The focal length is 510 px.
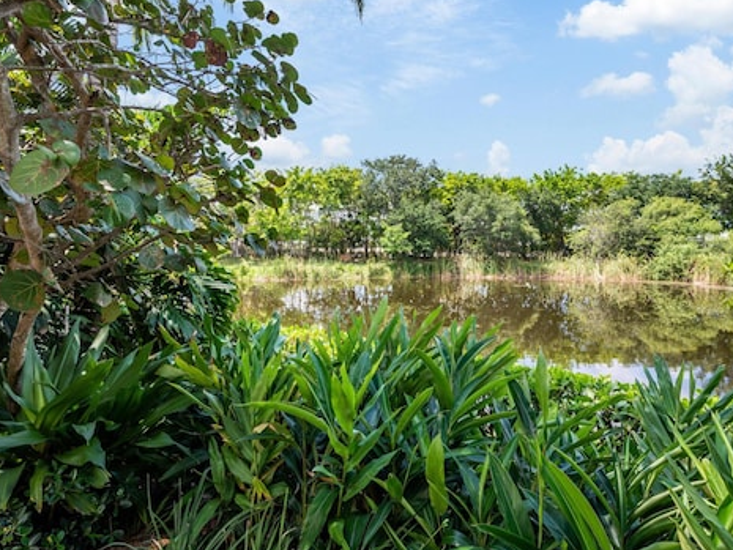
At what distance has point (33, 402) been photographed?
1532mm

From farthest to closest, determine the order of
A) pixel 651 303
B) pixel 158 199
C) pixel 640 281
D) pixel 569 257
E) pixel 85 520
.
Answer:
pixel 569 257
pixel 640 281
pixel 651 303
pixel 85 520
pixel 158 199

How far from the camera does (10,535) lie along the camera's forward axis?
4.35 ft

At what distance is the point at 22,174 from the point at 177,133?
0.76m

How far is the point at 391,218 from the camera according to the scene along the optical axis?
1773cm

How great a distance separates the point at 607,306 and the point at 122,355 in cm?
1035

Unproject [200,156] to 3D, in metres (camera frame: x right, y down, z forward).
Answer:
(-0.50, -0.36, 1.53)

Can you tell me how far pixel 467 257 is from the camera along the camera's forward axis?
1746 centimetres

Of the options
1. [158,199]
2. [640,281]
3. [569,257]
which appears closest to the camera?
[158,199]

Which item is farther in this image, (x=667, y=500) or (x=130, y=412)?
(x=130, y=412)

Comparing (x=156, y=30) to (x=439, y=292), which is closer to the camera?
(x=156, y=30)

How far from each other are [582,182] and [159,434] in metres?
21.0

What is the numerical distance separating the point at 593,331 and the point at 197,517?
7.80 meters

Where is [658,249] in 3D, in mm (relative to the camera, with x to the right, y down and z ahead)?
(9028, -797, 15806)

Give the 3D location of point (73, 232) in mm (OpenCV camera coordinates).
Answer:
(-805, -118, 1398)

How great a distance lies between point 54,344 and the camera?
2295mm

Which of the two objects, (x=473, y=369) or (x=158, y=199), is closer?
(x=158, y=199)

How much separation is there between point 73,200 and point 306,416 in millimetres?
1020

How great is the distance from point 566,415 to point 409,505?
1.07m

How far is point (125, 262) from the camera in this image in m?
2.43

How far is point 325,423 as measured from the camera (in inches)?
52.3

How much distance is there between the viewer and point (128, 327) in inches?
99.7

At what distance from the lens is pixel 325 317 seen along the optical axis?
355 inches
